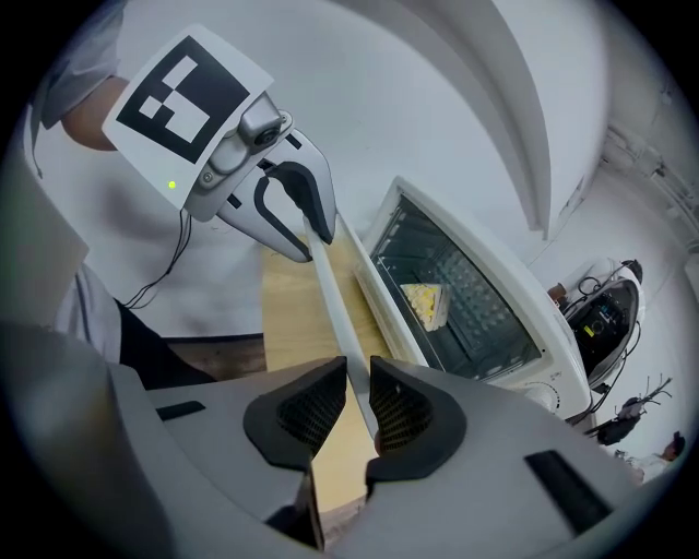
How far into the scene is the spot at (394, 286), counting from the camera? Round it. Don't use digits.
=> Thirty-five centimetres
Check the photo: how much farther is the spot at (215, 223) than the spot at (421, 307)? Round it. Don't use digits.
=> Eight centimetres
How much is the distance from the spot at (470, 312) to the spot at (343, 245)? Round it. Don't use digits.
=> Forty-four centimetres
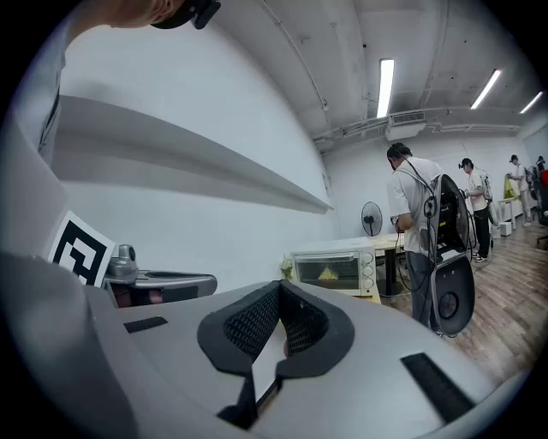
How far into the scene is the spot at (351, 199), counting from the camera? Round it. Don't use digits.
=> Three hundred three centimetres
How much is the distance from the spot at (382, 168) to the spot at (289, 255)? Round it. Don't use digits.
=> Three hundred twenty-eight centimetres
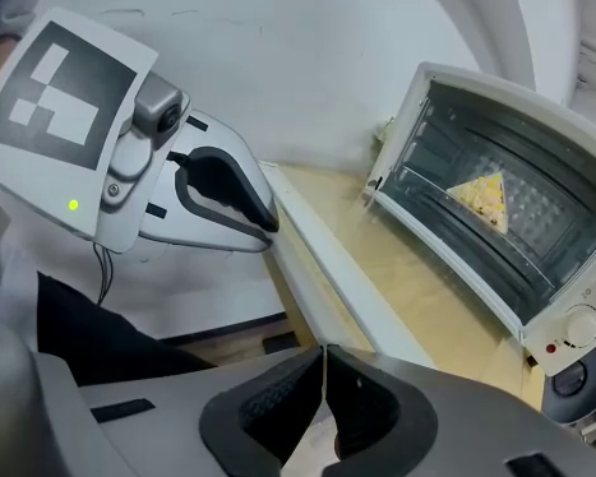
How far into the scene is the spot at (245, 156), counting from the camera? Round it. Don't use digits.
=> Fifteen centimetres
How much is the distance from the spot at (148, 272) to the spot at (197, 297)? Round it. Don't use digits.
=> Eighteen centimetres
